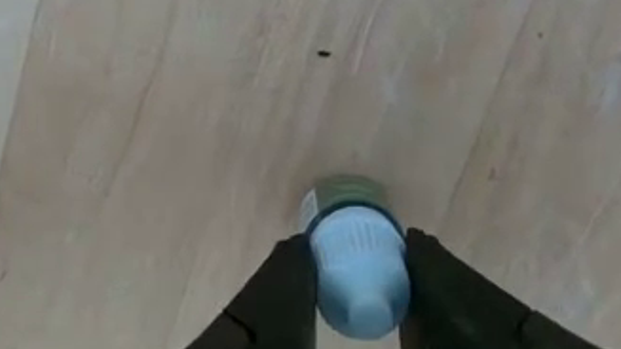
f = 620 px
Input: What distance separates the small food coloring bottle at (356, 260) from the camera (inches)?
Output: Approx. 3.7 inches.
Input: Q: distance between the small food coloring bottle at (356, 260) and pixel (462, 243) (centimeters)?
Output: Approx. 4.2 centimeters.
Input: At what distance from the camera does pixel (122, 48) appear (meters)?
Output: Approx. 0.122 meters.
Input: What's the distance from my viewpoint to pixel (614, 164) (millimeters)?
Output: Approx. 123 millimeters.
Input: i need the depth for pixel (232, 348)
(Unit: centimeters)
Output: Approx. 6.7 centimeters.
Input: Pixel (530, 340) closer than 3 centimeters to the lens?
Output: No.
